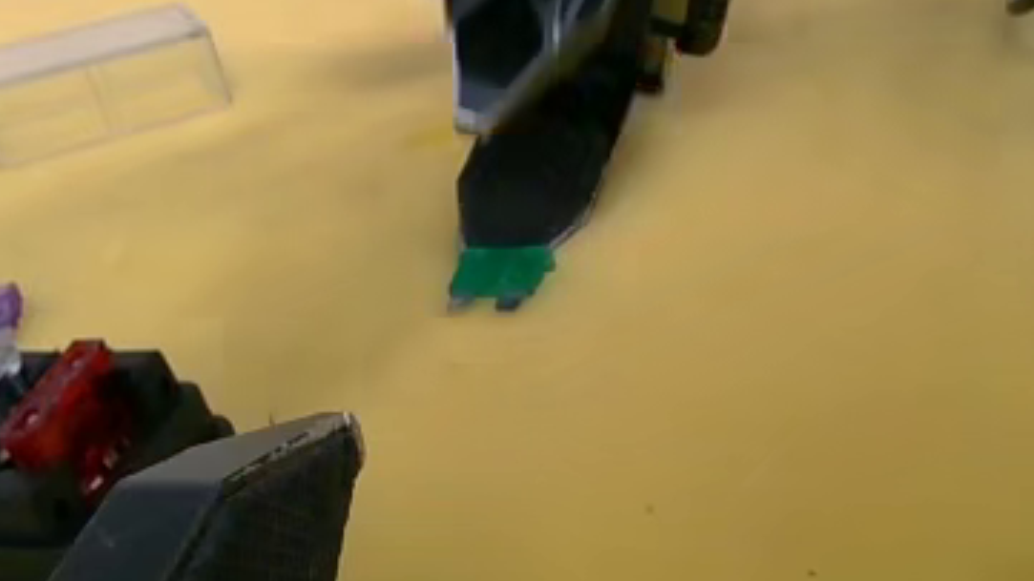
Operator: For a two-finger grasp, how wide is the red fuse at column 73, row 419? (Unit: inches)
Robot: 0.6in
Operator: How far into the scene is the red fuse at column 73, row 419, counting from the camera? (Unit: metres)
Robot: 0.142m
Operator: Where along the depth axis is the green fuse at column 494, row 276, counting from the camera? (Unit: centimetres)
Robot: 21.8cm
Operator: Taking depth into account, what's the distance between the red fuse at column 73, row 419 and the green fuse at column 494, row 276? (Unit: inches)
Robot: 3.6in
